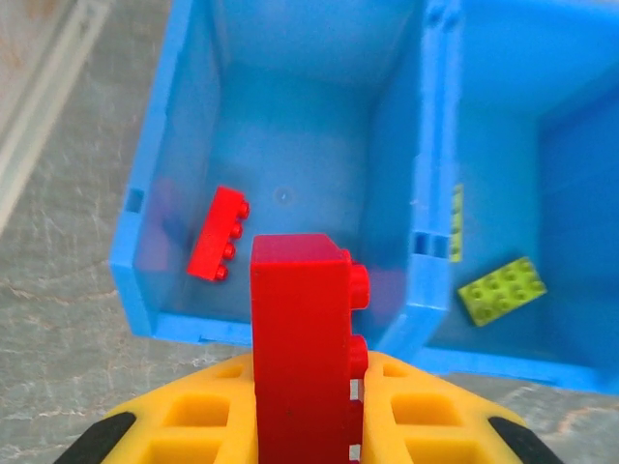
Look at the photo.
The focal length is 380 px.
Can you tell me whether pixel (182, 131) or the red brick at (305, 338) is closer to the camera?
A. the red brick at (305, 338)
B. pixel (182, 131)
A
Can you tell me whether pixel (433, 72) or pixel (88, 315) is closer to the camera?
A. pixel (88, 315)
B. pixel (433, 72)
B
Can you tell me whether pixel (607, 295) or pixel (536, 313) is closer to the camera?
A. pixel (536, 313)
B. pixel (607, 295)
B
How far apart, point to point, are the red brick at (305, 338) and the lime brick at (502, 291)?
A. 266 millimetres
B. 132 millimetres
A
Work out how far pixel (88, 315) is from pixel (182, 131).
A. 338 millimetres
B. 154 millimetres
C. 32 millimetres
D. 70 millimetres
B
What's the z-distance of the lime brick at (502, 291) from the camera?
A. 91 millimetres
B. 51 millimetres
C. 292 millimetres
D. 163 millimetres
C
Estimate the camera's range to pixel (17, 213).
A. 281 millimetres
B. 62 millimetres
C. 29 millimetres
D. 132 millimetres
A
